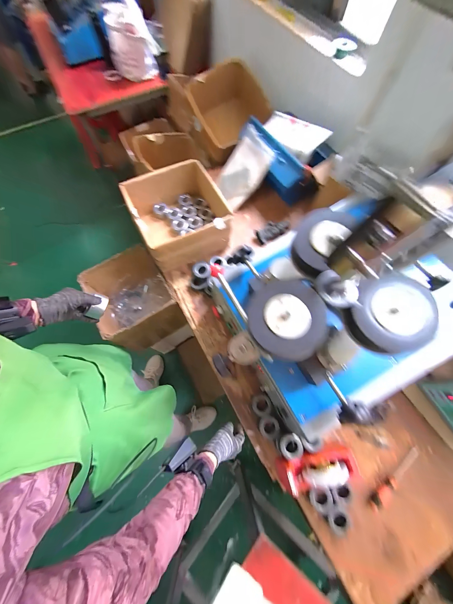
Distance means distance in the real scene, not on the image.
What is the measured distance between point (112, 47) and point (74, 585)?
190.8cm

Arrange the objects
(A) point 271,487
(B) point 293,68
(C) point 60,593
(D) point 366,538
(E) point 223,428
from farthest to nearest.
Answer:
(A) point 271,487
(B) point 293,68
(D) point 366,538
(E) point 223,428
(C) point 60,593

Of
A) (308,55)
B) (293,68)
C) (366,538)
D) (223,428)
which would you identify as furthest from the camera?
(293,68)

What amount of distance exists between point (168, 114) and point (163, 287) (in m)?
1.128

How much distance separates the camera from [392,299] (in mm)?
353

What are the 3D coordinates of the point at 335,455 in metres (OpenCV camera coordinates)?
(0.294, 0.415, 0.582)

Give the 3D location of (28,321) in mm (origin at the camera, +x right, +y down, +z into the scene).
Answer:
(-384, 38, 416)

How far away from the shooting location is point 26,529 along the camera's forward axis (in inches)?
7.05

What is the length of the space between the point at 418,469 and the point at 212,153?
144.5cm

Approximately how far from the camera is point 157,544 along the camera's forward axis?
0.300 meters

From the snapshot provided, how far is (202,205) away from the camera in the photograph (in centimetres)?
93.2

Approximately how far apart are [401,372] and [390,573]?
527mm

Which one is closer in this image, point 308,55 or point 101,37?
point 308,55

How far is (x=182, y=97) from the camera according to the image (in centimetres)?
109.6

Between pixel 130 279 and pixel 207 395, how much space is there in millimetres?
798

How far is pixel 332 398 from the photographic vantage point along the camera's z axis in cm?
48.8

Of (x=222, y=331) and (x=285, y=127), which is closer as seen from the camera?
(x=222, y=331)

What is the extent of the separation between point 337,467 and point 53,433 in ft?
2.069

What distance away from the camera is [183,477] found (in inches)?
16.12

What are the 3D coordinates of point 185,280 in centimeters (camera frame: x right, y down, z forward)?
(-16.4, -8.6, 86.4)

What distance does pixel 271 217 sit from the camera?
100.2 centimetres

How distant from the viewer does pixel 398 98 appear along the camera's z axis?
0.648 meters

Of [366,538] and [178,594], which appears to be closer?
[366,538]
